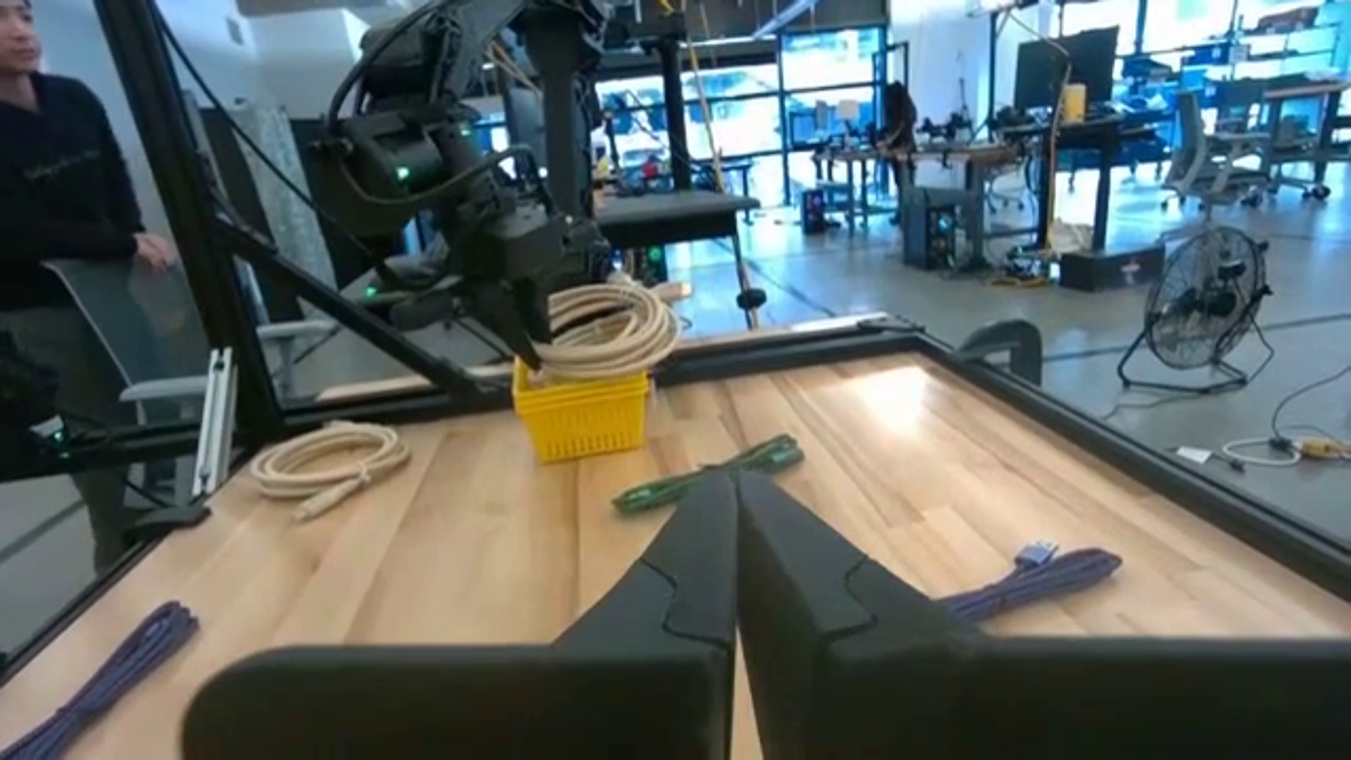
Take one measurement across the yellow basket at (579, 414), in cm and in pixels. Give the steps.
Actual size ~ 11.0 cm
Opposite edges: (515, 409), (643, 419)
Size in pixels = sqrt((643 - 515)**2 + (419 - 409)**2) = 128 px
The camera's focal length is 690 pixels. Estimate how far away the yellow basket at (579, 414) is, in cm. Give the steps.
Depth = focal length * actual size / size in pixels = 690 * 11.0 / 128 = 59.3 cm
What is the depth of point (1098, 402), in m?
2.75
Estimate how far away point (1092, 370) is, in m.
3.07
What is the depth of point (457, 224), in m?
0.52
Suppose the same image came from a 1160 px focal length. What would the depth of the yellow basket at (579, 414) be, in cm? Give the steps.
Depth = focal length * actual size / size in pixels = 1160 * 11.0 / 128 = 99.7 cm
